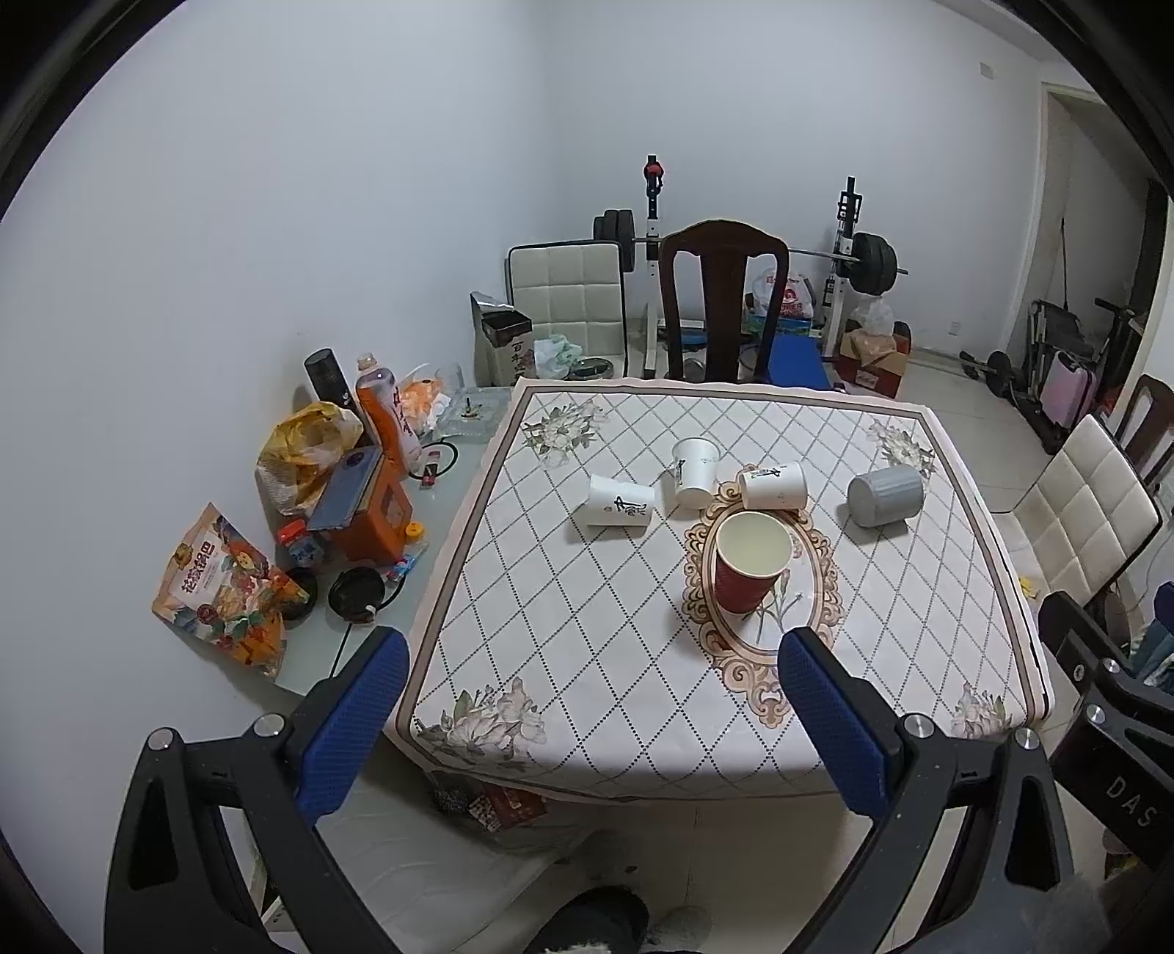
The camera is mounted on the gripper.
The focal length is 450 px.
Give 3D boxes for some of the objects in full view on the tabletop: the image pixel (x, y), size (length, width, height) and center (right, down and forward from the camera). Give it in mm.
red paper cup: [753, 549]; [86, 81, 112]; [189, 112, 506] mm
white paper cup: [610, 502]; [95, 43, 70]; [45, 44, 625] mm
white paper cup: [695, 472]; [87, 63, 68]; [163, 0, 656] mm

